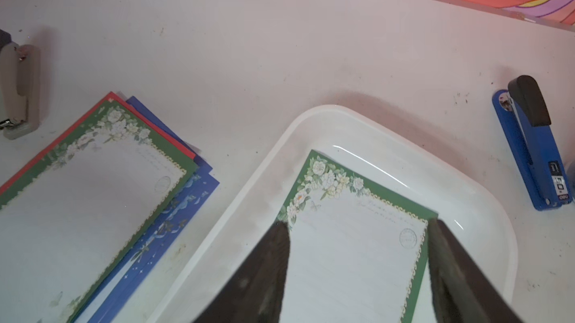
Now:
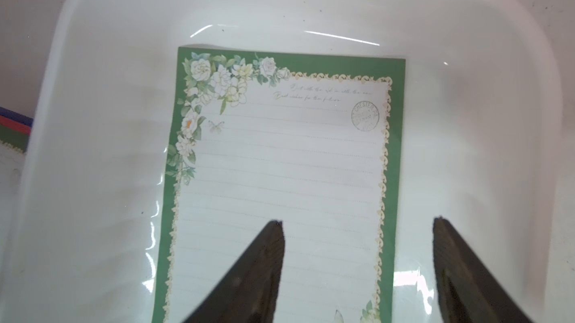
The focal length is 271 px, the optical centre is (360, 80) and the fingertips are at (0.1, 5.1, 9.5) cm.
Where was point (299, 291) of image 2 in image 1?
out of view
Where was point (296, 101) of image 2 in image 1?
[369, 211]
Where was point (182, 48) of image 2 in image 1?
[313, 151]
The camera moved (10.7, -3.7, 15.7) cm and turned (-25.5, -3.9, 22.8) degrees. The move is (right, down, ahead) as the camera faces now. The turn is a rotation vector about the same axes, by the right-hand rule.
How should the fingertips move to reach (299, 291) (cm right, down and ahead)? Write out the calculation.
Match in image 1: out of view, so can't triangulate
Depth ≈ 18.8 cm
Right of the camera ≈ -4.2 cm
Down from the camera ≈ 13.6 cm
Offset = (right, down, depth) - fingertips = (-4.2, 13.6, 18.8) - (0.1, 5.1, 9.5) = (-4.3, 8.5, 9.3) cm
Is that point where the fingertips would close? no
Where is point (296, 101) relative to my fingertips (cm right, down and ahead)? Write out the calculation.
Match in image 1: (369, 211)
Lens distortion: small
Corrected for the turn = (369, 211) rotated by (25.5, 3.9, -22.8) degrees = (409, 69)
Disparity in x = 409 - 296 = 113 px
Pixels from centre = 409 - 360 = 49 px
Depth = (focal length * move right - pixels from centre * move ahead) / disparity = (271 * 10.7 - 49 * 15.7) / 113 = (2899.7 - 769.3) / 113 = 2130.4 / 113 = 18.9 cm
Right of the camera ≈ -4.5 cm
Down from the camera ≈ 1.3 cm
Offset = (right, down, depth) - fingertips = (-4.5, 1.3, 18.9) - (0.1, 5.1, 9.5) = (-4.6, -3.8, 9.4) cm
Is that point where the fingertips would close? no
